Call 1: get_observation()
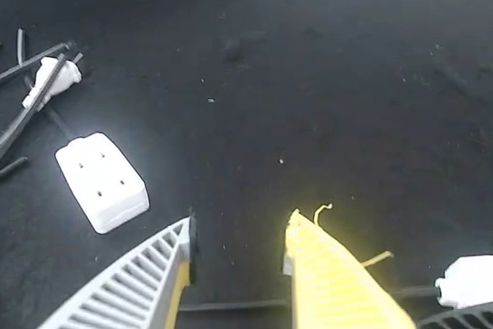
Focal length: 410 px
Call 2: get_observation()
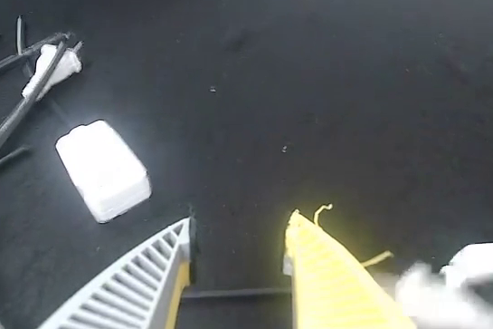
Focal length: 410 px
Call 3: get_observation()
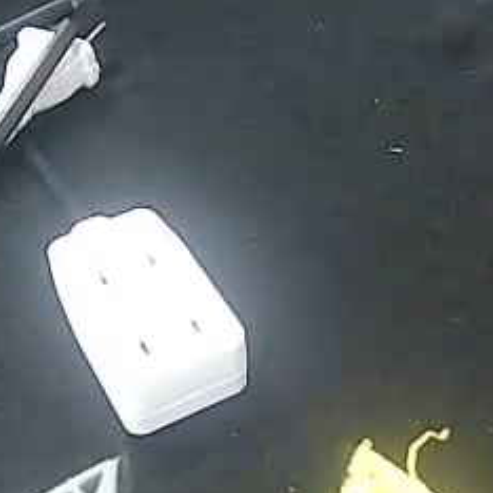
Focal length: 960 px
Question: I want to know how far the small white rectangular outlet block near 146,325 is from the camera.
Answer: about 20.3 cm

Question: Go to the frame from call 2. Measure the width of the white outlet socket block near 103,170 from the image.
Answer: about 3.2 cm

